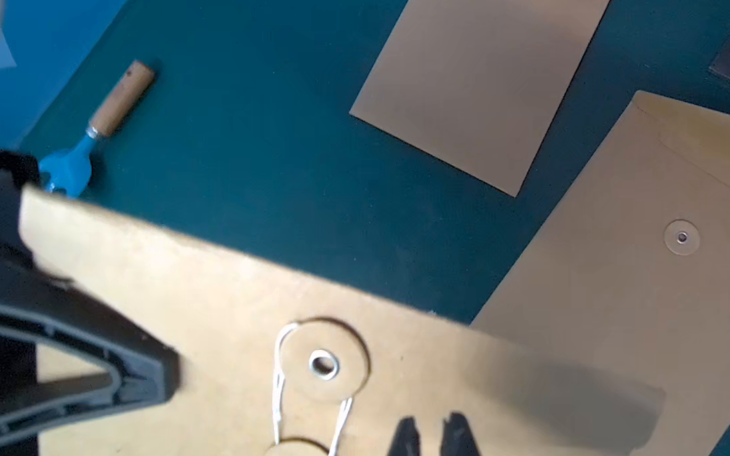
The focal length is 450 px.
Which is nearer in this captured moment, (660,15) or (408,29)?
(660,15)

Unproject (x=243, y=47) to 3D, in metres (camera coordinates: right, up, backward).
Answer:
(-0.127, 0.183, -0.489)

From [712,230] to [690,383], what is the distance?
0.336 ft

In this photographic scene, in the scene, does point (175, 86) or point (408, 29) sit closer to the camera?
point (408, 29)

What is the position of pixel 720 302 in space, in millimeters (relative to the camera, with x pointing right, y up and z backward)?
(251, -49, -291)

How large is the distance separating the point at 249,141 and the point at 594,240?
1.090ft

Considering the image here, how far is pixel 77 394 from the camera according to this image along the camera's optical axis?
0.460 feet

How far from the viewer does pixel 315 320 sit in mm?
123

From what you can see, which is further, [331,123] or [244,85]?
[244,85]

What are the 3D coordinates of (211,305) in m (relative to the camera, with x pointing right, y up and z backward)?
(-0.040, -0.019, -0.130)

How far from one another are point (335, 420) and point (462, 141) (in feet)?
0.957

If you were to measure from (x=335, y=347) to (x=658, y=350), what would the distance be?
0.936 feet

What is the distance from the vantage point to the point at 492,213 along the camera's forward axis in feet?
1.189

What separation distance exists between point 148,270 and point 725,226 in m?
0.359

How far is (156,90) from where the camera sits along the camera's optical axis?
52.2cm

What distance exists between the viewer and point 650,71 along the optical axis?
0.333m

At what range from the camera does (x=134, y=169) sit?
1.673 ft

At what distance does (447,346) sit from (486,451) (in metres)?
0.031

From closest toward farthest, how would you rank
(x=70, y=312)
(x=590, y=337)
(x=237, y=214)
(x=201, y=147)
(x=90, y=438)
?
1. (x=70, y=312)
2. (x=90, y=438)
3. (x=590, y=337)
4. (x=237, y=214)
5. (x=201, y=147)

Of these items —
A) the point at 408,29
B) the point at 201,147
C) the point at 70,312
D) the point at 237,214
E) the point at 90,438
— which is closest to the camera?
the point at 70,312

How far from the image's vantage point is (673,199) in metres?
0.311

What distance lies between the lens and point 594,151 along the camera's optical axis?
1.114 feet

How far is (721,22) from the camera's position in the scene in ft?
1.042
